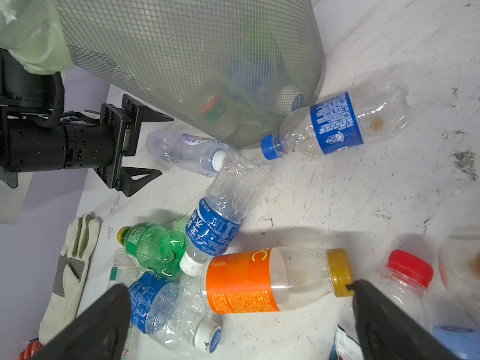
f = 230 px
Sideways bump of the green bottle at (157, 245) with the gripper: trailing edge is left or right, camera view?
Right.

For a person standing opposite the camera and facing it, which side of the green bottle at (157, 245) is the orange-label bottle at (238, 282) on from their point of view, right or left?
Left.

